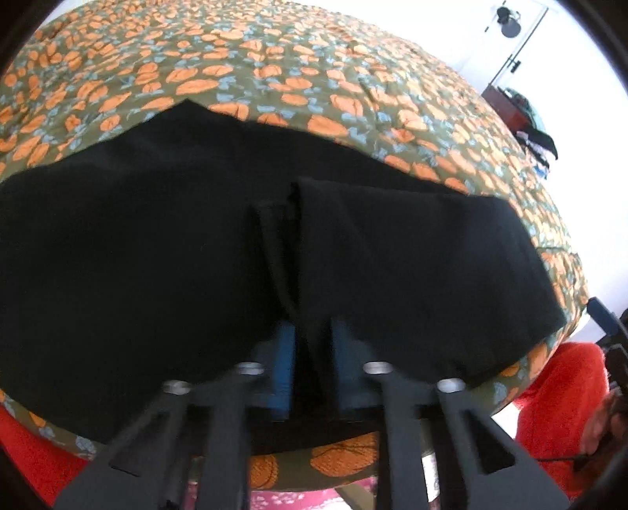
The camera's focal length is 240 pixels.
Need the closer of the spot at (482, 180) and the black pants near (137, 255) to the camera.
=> The black pants near (137, 255).
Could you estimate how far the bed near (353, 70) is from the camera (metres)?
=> 0.332 m.
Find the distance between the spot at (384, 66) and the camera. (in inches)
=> 15.1 in.
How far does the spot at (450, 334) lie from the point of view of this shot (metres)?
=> 0.138 m.
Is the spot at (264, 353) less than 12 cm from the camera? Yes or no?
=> Yes.
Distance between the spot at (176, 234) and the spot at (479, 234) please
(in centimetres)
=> 22.4 cm.
